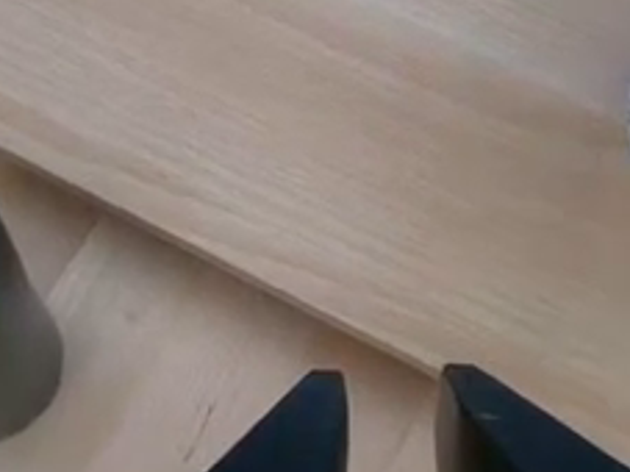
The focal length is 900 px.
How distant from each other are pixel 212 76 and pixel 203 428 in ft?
0.407

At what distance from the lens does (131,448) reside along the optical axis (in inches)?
12.34

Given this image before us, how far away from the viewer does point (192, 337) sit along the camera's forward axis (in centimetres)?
32.8

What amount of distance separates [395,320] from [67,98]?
13.3 cm

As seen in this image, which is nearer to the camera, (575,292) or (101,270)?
(575,292)

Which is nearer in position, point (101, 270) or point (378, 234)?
point (378, 234)

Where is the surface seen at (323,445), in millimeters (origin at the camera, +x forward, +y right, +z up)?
(82, 1, -19)

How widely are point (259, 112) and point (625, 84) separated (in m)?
0.134

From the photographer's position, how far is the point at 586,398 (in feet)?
0.943

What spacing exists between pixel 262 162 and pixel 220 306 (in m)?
0.060

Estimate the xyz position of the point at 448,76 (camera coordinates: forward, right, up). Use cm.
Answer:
(32.3, 4.7, 5.7)

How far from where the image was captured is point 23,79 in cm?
30.6

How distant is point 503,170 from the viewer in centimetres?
31.3

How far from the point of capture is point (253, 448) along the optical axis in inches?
3.20

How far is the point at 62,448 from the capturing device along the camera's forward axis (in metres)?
0.312

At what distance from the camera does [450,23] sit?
1.085 ft

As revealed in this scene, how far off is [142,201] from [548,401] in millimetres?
146

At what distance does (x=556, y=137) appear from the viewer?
31.9 centimetres

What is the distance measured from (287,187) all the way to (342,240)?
26 mm

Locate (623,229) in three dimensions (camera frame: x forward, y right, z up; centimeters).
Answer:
(30.9, 10.5, 0.2)
